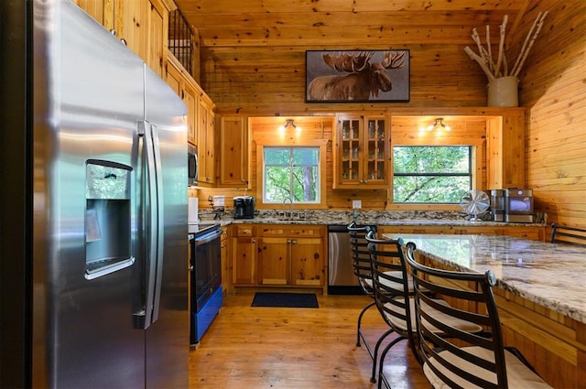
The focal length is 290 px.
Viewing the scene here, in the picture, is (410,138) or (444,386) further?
(410,138)

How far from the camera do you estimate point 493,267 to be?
4.07 feet

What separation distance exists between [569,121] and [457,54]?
66.0 inches

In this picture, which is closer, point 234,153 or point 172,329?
point 172,329

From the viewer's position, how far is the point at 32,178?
27.2 inches

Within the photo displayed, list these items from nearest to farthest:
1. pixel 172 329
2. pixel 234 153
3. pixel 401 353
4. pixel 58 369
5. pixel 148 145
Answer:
pixel 58 369
pixel 148 145
pixel 172 329
pixel 401 353
pixel 234 153

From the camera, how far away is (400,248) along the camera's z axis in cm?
142

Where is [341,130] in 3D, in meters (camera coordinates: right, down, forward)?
(0.65, -0.85, 3.88)

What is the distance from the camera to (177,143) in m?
1.43

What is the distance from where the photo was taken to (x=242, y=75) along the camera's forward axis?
4.21m

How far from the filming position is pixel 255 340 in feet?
7.91

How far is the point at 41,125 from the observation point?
27.3 inches

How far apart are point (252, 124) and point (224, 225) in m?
1.60

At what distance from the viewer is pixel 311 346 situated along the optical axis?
230 cm

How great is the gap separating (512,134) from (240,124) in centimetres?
359

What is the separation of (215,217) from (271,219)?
75 cm

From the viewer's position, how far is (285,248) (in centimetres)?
360

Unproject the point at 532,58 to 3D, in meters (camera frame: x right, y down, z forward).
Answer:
(3.08, -1.76, 3.75)

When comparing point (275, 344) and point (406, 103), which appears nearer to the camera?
point (275, 344)

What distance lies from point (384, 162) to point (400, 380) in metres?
2.61

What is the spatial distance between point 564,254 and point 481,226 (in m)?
2.07

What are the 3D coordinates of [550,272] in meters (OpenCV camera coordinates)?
(1.03, 0.31, 1.17)

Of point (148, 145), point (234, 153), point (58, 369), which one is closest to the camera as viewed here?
point (58, 369)
